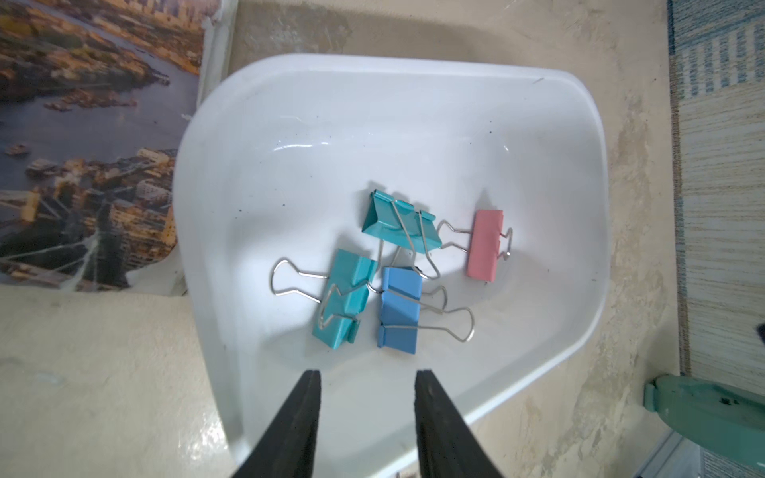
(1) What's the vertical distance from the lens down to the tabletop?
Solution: 160 mm
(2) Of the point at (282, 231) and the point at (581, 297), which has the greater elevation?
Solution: the point at (581, 297)
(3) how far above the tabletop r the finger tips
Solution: 77 mm
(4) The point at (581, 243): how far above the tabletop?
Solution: 49 mm
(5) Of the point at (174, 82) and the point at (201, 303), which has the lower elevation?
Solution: the point at (174, 82)
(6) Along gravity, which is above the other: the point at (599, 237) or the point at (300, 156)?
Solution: the point at (599, 237)
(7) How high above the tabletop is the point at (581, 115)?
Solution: 61 mm
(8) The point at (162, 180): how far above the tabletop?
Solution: 15 mm
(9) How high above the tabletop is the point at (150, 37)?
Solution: 16 mm
